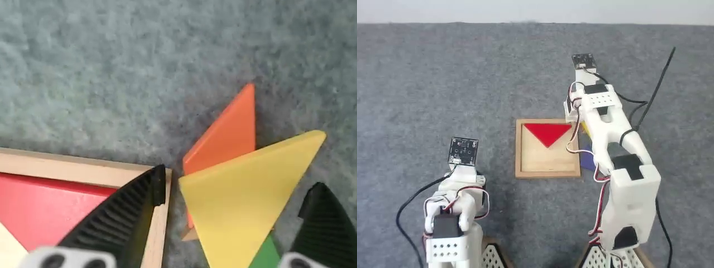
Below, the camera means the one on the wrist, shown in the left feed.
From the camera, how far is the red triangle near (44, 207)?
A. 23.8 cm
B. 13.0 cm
B
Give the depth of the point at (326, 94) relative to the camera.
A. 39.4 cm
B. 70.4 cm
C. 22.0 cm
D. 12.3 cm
D
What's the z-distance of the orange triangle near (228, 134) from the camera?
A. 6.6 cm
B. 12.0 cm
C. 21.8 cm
B
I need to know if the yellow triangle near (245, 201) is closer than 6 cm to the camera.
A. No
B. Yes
A
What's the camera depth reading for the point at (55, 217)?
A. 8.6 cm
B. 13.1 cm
B
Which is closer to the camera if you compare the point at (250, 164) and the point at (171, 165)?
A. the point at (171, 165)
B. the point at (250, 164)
B
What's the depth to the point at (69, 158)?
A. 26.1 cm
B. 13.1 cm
B
